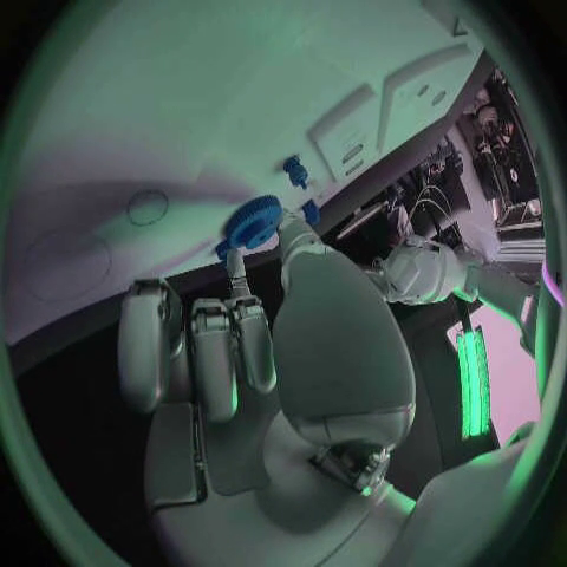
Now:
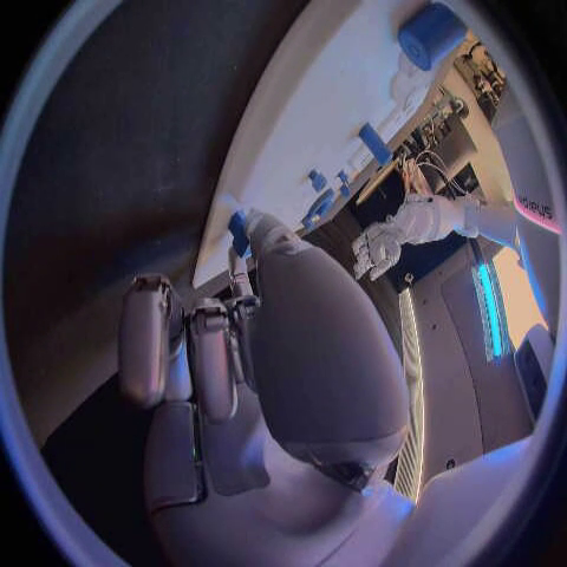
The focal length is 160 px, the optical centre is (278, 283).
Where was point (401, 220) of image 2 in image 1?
[394, 267]
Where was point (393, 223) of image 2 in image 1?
[383, 271]
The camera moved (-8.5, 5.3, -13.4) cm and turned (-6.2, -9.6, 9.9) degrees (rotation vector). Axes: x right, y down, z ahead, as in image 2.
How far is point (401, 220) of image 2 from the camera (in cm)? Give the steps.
In image 1: (394, 267)
Lens distortion: too large to triangulate
Depth by eye ≈ 33.4 cm
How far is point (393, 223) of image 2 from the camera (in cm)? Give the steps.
In image 1: (383, 271)
Lens distortion: too large to triangulate
Depth by eye ≈ 34.9 cm
